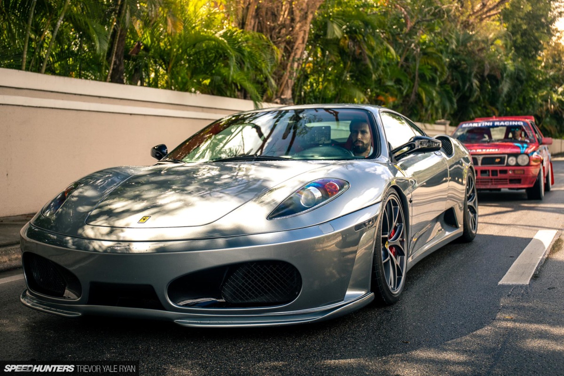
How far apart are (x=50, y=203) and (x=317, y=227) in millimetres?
1762

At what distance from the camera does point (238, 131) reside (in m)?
4.90

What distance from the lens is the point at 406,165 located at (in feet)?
15.7

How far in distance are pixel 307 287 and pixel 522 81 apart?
30002 millimetres

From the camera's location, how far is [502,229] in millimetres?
7492

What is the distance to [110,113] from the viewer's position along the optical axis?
9.36 m

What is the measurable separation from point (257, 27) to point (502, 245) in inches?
344

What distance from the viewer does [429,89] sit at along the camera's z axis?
21391 millimetres

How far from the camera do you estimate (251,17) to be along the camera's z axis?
516 inches

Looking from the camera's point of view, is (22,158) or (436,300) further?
(22,158)

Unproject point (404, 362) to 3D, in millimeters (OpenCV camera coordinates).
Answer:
(597, 846, 3053)

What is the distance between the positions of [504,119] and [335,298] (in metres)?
9.84

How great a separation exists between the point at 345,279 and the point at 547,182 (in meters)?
10.0

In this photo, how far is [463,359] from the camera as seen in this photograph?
121 inches

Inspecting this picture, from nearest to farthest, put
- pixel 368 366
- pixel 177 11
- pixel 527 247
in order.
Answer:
1. pixel 368 366
2. pixel 527 247
3. pixel 177 11

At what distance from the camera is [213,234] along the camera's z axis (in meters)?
3.18

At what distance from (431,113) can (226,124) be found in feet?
69.7

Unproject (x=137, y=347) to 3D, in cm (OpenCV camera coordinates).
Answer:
(-75, 82, 325)

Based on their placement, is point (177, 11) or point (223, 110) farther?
point (223, 110)

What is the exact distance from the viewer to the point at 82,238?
332 cm

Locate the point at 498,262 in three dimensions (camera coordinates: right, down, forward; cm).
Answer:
(193, 66, 559)

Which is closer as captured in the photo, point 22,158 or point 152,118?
point 22,158

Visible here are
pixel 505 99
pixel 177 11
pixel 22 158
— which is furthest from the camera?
pixel 505 99
